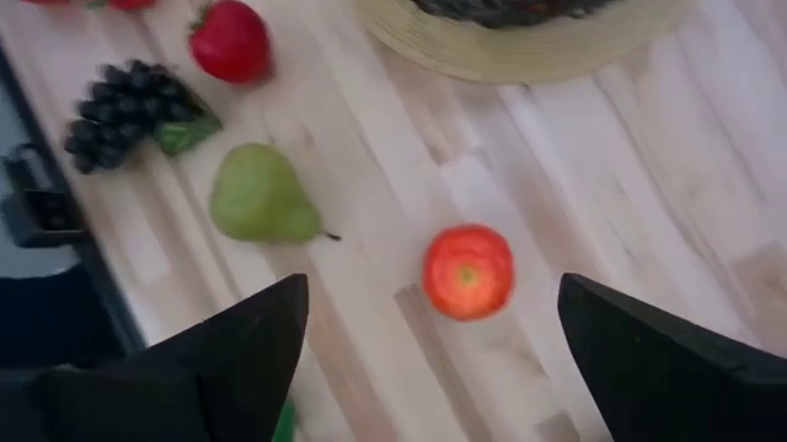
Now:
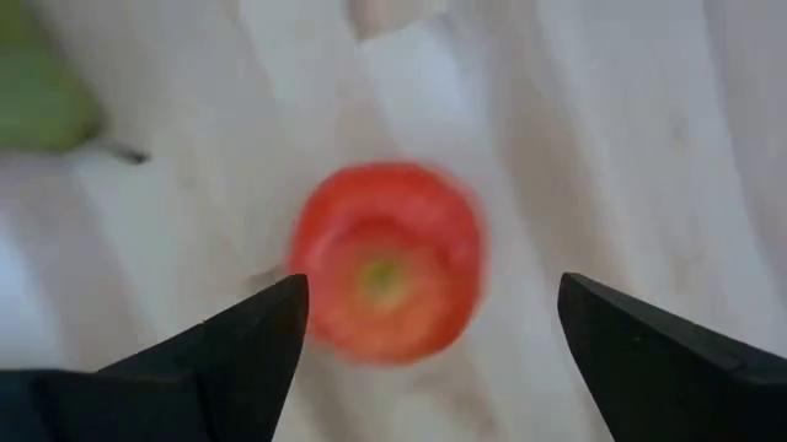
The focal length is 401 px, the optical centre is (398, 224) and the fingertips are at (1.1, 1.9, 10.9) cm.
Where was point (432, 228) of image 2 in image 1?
[486, 250]
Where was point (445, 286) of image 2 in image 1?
[497, 276]
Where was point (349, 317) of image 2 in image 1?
[453, 295]
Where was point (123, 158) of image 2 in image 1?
[330, 239]
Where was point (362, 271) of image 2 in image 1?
[458, 273]
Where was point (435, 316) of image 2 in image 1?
[493, 290]
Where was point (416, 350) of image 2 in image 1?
[485, 309]
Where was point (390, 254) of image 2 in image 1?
[469, 264]
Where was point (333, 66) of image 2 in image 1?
[427, 181]
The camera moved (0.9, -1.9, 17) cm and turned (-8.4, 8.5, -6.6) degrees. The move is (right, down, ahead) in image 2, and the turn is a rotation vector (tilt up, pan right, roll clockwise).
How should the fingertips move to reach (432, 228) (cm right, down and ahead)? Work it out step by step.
In image 1: (486, 250)
Lens distortion: small, but the shift is too small to rely on once the turn is undone
Depth ≈ 12.4 cm
Right of the camera = (x - centre x) · depth / focal length = (432 - 398) · 12.4 / 401 = 1.1 cm
Down from the camera = (y - centre y) · depth / focal length = (228 - 224) · 12.4 / 401 = 0.1 cm
Offset = (right, down, depth) - fingertips = (1.1, 0.1, 12.4) - (1.1, 1.9, 10.9) = (0.0, -1.8, 1.5) cm
Would the fingertips close on that exact spot? no
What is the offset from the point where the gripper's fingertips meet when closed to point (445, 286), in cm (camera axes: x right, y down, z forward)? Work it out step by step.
In image 1: (497, 276)
Lens distortion: small
Corrected for the turn = (497, 276) rotated by (8.4, -8.5, 6.6) degrees = (432, 224)
Shift in y = 224 - 286 = -62 px
Pixels from centre = 224 - 224 = 0 px
Depth = (focal length · move down - pixels from centre · move ahead) / shift = (401 · (-1.9) - 0 · 17) / (-62) = (-761.9 - 0) / (-62) = -761.9 / (-62) = 12.3 cm
Right of the camera = (x - centre x) · depth / focal length = (445 - 398) · 12.3 / 401 = 1.4 cm
Down from the camera = (y - centre y) · depth / focal length = (286 - 224) · 12.3 / 401 = 1.9 cm
Offset = (right, down, depth) - fingertips = (1.4, 1.9, 12.3) - (1.1, 1.9, 10.9) = (0.3, 0.0, 1.4) cm
Would the fingertips close on that exact spot? maybe
